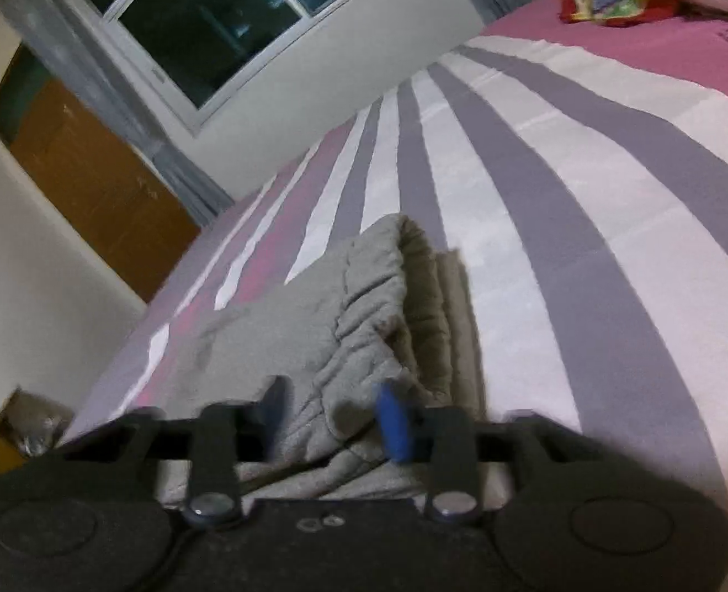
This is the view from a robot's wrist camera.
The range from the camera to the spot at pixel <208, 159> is 2.04m.
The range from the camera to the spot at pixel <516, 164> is 0.34m.
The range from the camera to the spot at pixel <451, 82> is 0.71m.
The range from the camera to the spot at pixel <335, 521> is 0.05m.
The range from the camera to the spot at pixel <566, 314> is 0.19m.
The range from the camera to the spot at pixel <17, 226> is 1.78m.
